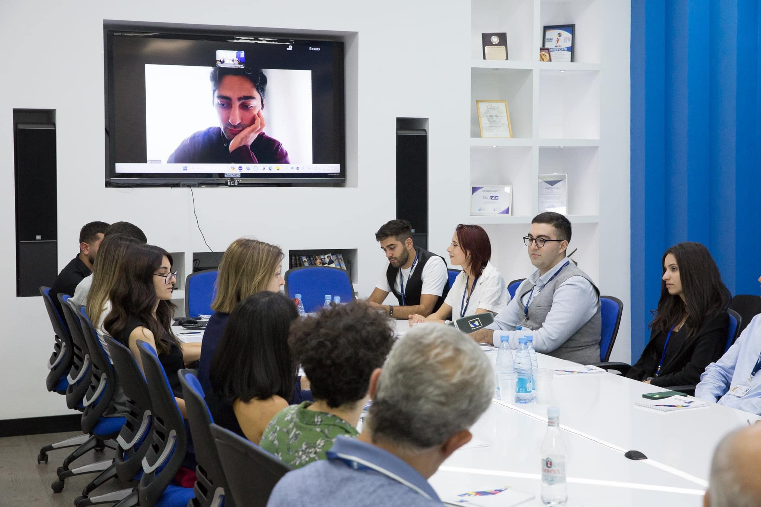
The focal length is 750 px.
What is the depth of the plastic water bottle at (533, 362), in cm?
321.3
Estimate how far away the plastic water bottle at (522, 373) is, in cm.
299.0
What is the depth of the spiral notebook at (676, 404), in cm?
278.7
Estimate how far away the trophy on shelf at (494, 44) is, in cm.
652.0
